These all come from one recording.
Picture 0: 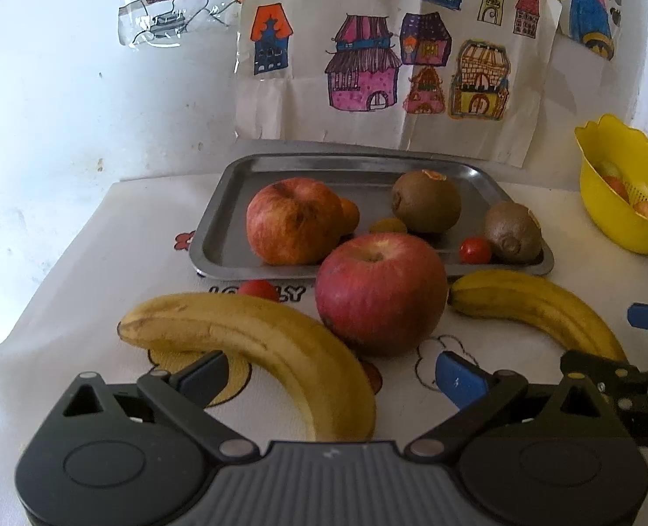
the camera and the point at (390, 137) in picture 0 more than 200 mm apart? Yep.
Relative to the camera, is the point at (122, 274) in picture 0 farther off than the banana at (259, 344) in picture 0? Yep.
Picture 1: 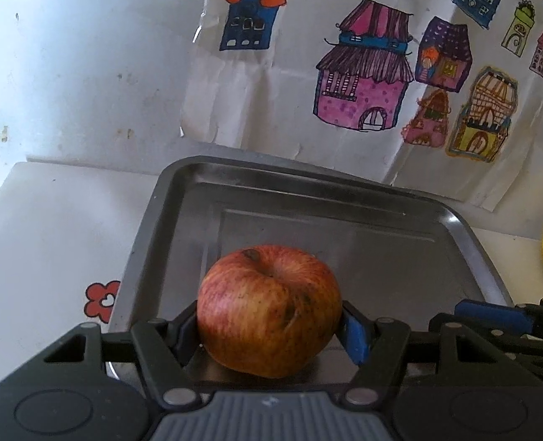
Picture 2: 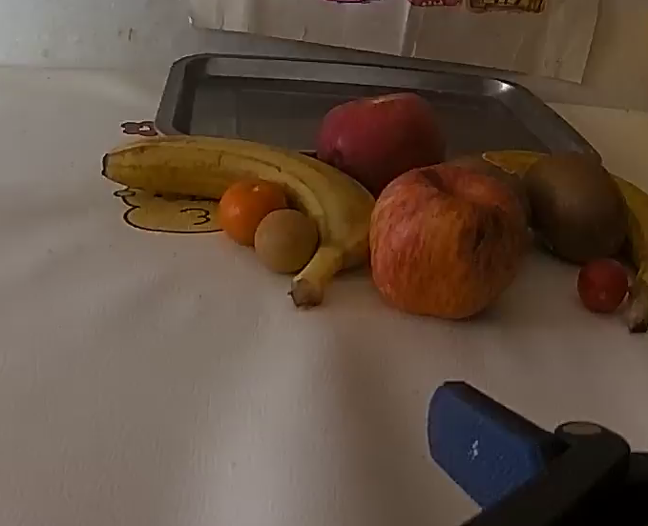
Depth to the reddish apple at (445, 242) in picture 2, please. The reddish apple at (445, 242) in picture 2 sits about 266 mm away.
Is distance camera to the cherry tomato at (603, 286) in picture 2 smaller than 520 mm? Yep.
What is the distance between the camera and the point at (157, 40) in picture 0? The camera is 262 mm from the point at (157, 40) in picture 0.
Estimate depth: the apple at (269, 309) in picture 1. That's 110 mm.
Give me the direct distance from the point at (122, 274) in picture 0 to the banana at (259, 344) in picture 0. About 158 mm, straight-line.
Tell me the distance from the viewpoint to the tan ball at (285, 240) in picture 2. Roughly 307 mm.
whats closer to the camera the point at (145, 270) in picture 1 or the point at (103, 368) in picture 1 It looks like the point at (103, 368) in picture 1 is nearer.
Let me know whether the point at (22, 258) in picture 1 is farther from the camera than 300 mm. Nope.
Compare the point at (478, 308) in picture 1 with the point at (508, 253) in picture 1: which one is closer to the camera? the point at (478, 308) in picture 1
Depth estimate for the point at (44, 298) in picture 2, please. Roughly 274 mm.
